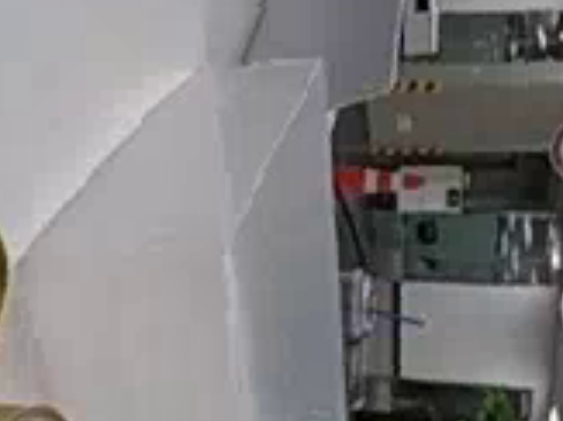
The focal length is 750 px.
> Estimate the camera's range to pixel (29, 226). Use millimeters. No need to be exact. Answer in JSON.
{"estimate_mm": 336}
> Find the real distance, not the image one, between pixel (153, 94) and pixel (219, 74). Use millimeters. No need to be exact. Answer in JSON.
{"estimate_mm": 59}
> How far away from the viewer does pixel (271, 108) sit, in millimeters? No need to be exact. Answer in JSON.
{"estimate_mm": 426}
> If you measured straight from pixel (29, 226) to pixel (326, 343) with a ruler, what would you get, in millimeters? No need to be exact. Answer in JSON.
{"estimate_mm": 344}
> Between pixel (108, 132) and pixel (219, 74), how much farther out is the latter, in millimeters? No need to be exact. Answer in JSON.
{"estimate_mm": 93}
